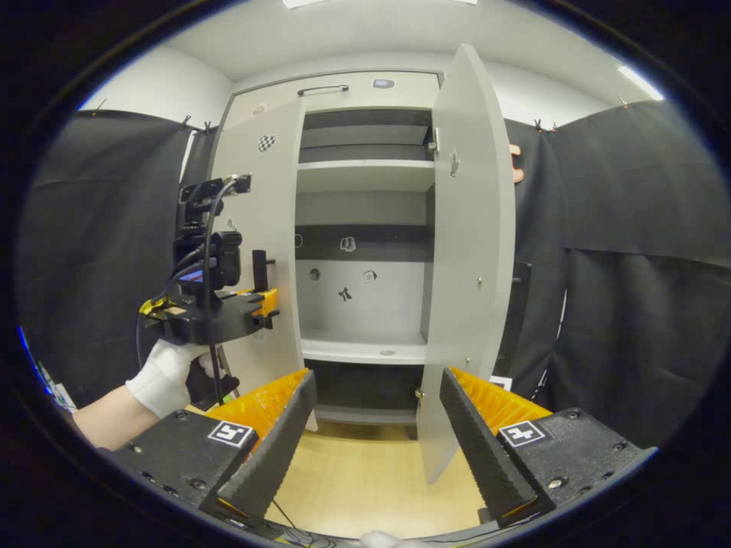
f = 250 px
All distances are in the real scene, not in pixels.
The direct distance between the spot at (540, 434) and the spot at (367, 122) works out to 661 mm.
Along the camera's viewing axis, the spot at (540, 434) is 53 mm out.
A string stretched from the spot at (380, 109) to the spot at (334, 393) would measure 913 mm.
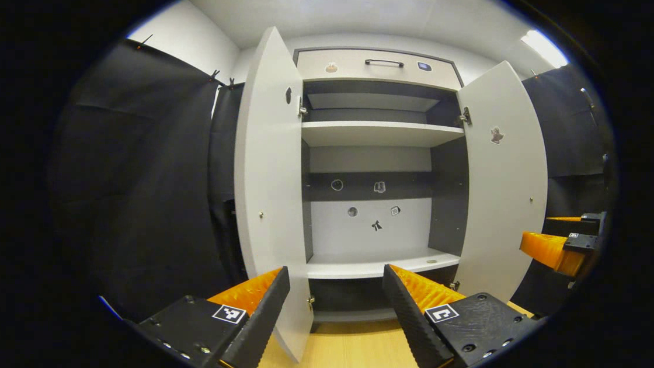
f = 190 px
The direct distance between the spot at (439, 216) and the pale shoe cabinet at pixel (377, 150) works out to 337 mm.
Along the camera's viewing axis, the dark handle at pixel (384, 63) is 362 mm out.
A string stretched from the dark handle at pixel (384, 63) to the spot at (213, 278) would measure 1275 mm.
